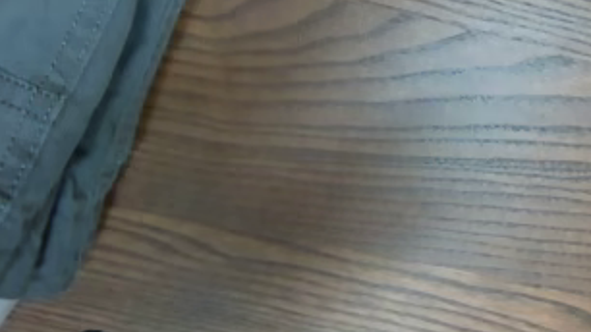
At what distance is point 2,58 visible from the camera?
229 mm

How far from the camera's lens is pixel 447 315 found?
316 millimetres

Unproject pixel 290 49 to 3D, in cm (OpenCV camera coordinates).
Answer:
(-0.1, -5.6, 30.5)

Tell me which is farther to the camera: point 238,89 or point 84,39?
point 238,89

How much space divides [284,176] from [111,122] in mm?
85

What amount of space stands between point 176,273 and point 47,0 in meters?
0.150

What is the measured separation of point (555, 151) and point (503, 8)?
0.077 meters

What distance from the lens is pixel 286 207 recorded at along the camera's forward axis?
316 mm

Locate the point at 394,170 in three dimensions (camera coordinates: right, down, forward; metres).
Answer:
(0.050, 0.002, 0.308)

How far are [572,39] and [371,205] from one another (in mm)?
130

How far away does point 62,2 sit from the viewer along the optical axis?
22.1cm

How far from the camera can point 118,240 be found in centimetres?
32.5

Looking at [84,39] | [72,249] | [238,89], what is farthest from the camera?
[238,89]

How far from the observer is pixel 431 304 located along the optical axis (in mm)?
316

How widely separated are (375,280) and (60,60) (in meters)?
0.174

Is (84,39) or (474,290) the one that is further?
(474,290)

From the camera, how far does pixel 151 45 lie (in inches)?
10.23

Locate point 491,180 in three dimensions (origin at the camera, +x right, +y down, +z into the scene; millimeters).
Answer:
(98, 7, 305)

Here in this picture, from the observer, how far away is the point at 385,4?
29.8 cm

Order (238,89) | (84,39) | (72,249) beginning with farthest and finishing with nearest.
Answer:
1. (238,89)
2. (72,249)
3. (84,39)

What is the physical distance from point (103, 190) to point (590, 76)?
0.233 metres

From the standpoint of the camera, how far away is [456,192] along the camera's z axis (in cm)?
30.7
